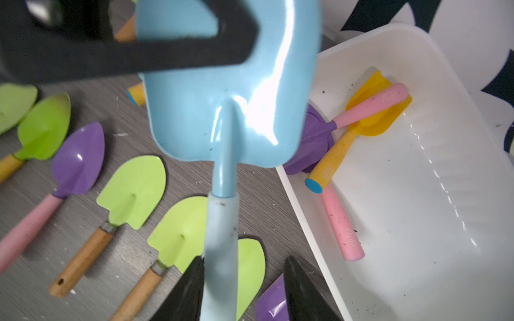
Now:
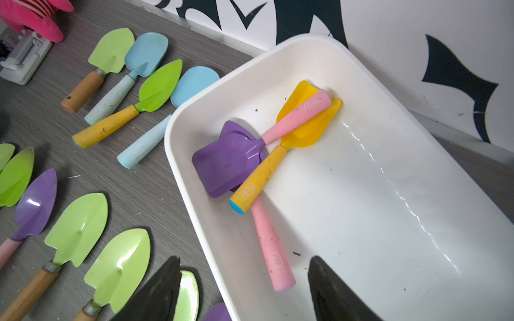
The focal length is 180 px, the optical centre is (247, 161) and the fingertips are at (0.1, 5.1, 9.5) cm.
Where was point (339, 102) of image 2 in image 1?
[409, 98]
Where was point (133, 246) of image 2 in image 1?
[196, 213]
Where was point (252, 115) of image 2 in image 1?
[319, 97]
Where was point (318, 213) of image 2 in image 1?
[375, 198]
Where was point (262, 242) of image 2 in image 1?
[334, 219]
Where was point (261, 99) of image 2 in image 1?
[330, 82]
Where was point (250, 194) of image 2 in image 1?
[330, 175]
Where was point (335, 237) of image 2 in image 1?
[386, 220]
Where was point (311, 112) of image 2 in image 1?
[386, 104]
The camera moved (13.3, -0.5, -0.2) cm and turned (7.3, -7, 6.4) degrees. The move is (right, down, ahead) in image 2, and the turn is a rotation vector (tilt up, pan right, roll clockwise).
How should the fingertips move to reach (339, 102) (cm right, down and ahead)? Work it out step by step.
In image 1: (409, 98)
Lens distortion: small
Corrected for the turn = (409, 98) rotated by (-7.3, 7, -6.4) degrees = (437, 97)
Shift in x = 437 - 339 = 98 px
Pixels from centre = 437 - 247 = 190 px
Depth = (focal length × move right - pixels from centre × move ahead) / shift = (180 × 13.3 - 190 × (-0.2)) / 98 = (2394 - (-38)) / 98 = 2432 / 98 = 24.8 cm
Right of the camera ≈ 12.6 cm
Down from the camera ≈ -7.6 cm
Offset = (right, down, depth) - fingertips = (12.6, -7.6, 24.8) - (0.1, 5.1, 9.5) = (12.5, -12.7, 15.3) cm
Is that point where the fingertips would close? no
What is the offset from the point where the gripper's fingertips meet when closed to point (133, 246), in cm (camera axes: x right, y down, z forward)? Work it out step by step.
In image 1: (196, 213)
Lens distortion: small
Corrected for the turn = (196, 213) rotated by (-7.3, 7, -6.4) degrees = (225, 242)
Shift in x = 225 - 133 = 92 px
Pixels from centre = 225 - 247 = -22 px
Depth = (focal length × move right - pixels from centre × move ahead) / shift = (180 × 13.3 - (-22) × (-0.2)) / 92 = (2394 - 4.4) / 92 = 2389.6 / 92 = 26.0 cm
Right of the camera ≈ -16.5 cm
Down from the camera ≈ 11.4 cm
Offset = (right, down, depth) - fingertips = (-16.5, 11.4, 26.0) - (0.1, 5.1, 9.5) = (-16.6, 6.3, 16.5) cm
Is that point where the fingertips would close? no
